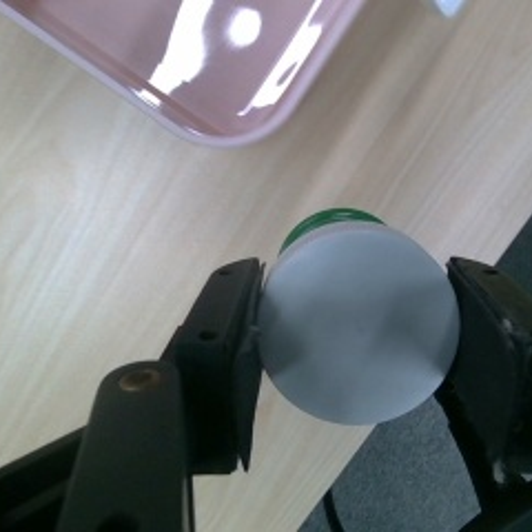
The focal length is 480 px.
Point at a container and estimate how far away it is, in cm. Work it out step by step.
Position in the image: (353, 333)
Endpoints: (269, 270), (443, 377)
Size in pixels = √((443 − 269)² + (377 − 270)²) = 204 px
Real size ≈ 4.0 cm
Distance = focal length × real size ÷ size in pixels = 480 × 4.0 ÷ 204 = 9.4 cm
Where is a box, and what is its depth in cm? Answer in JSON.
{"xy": [205, 76], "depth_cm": 25.6}
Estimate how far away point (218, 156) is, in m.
0.267
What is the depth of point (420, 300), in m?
0.092
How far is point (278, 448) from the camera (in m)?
0.320
